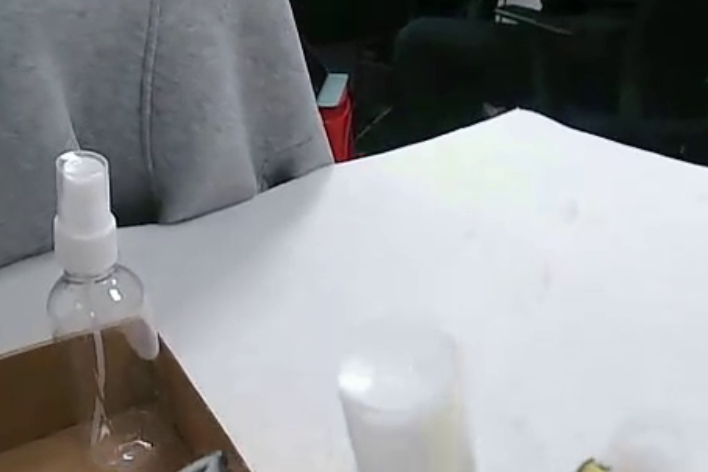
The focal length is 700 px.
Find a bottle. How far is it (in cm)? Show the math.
Location: (99, 294)
Edge pixels: (50, 322), (144, 295)
Span in the image = √((144 - 50)² + (322 - 295)²) = 98 px
Physical span ≈ 4.0 cm
Depth = focal length · physical span / span in the image = 700 · 4.0 / 98 = 28.6 cm
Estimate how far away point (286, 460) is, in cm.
31.2
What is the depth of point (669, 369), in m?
0.343
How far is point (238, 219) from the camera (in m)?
0.490
